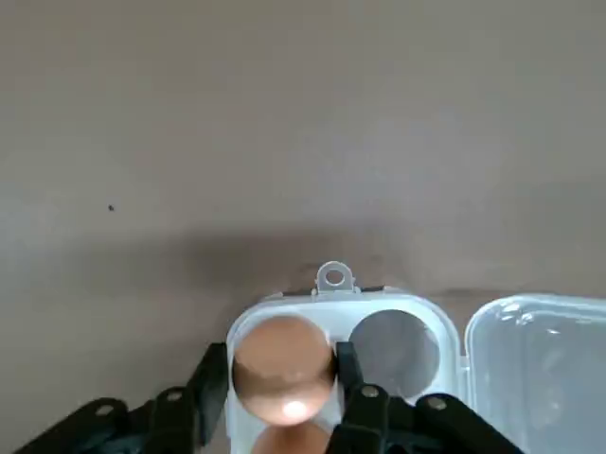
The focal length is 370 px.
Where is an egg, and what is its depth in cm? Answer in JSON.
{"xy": [282, 368], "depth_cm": 13.3}
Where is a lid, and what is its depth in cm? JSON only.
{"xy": [535, 347], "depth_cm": 15.9}
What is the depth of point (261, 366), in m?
0.13
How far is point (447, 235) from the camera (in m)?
0.19
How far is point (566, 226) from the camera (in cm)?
18.9
